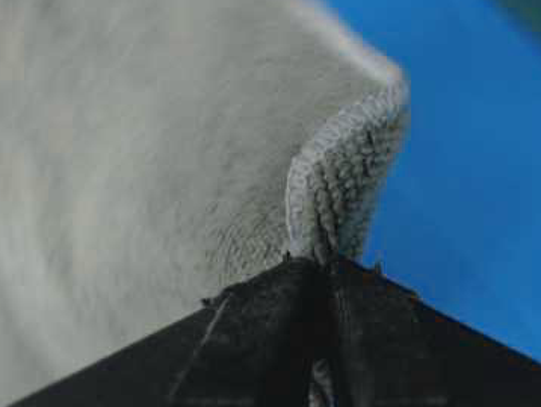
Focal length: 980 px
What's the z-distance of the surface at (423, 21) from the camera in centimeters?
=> 59.5 cm
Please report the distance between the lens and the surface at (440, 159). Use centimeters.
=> 54.6 cm
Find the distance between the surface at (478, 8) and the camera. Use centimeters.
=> 58.8 cm
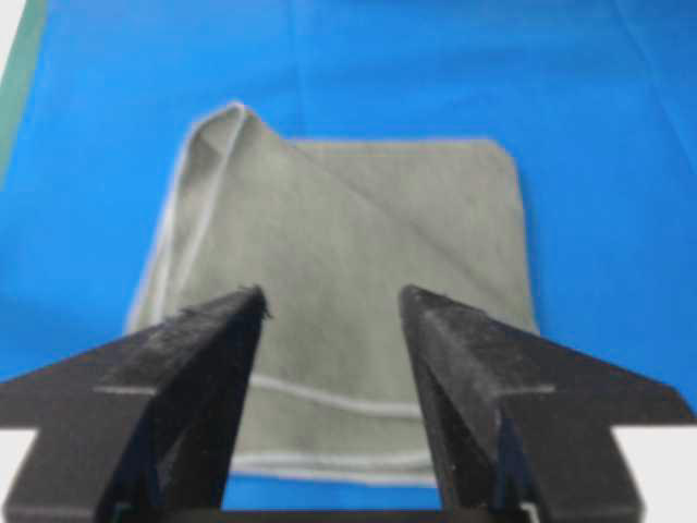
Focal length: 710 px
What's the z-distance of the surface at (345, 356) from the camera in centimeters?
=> 42.1 cm
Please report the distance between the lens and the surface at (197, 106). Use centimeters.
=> 54.0 cm
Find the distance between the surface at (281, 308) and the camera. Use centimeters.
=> 44.1 cm
